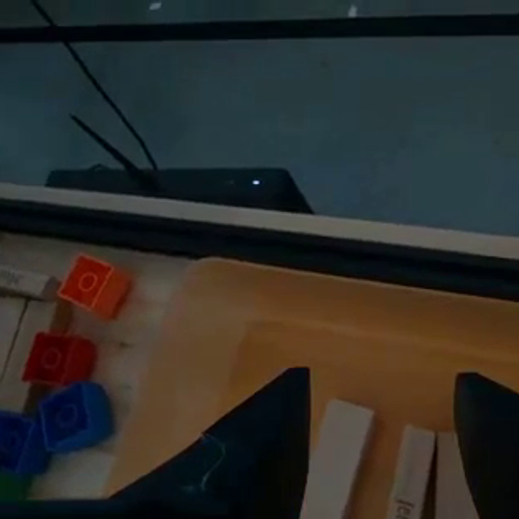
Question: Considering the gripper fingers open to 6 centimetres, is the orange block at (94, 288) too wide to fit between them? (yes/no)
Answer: no

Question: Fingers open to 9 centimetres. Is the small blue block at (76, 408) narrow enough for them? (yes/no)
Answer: yes

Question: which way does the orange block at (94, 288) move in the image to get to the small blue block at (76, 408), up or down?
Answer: down

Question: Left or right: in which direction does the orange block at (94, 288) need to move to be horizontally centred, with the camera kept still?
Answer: right

